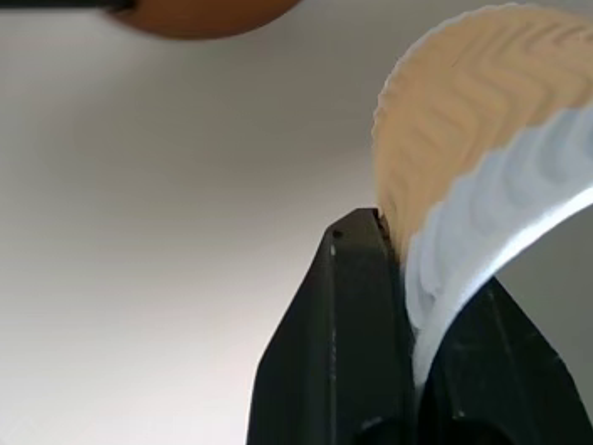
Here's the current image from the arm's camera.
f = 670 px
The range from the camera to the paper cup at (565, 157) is 6.1 cm.
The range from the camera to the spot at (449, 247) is 6.6 cm.
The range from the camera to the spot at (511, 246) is 6.1 cm.
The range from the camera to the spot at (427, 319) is 6.5 cm.
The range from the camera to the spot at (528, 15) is 10.6 cm.
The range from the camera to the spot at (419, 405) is 6.4 cm.
